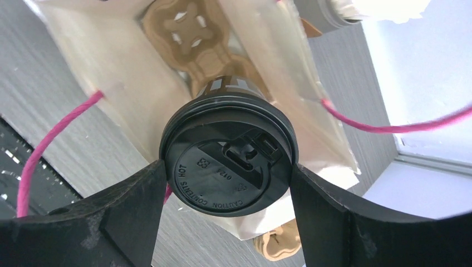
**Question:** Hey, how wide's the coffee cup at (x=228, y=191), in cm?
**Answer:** 8.2 centimetres

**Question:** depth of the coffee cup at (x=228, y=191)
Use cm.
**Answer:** 15.2 centimetres

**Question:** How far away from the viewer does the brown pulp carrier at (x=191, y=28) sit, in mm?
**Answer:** 332 millimetres

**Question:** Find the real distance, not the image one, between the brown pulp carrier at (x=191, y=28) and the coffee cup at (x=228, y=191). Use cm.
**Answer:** 26.4 centimetres

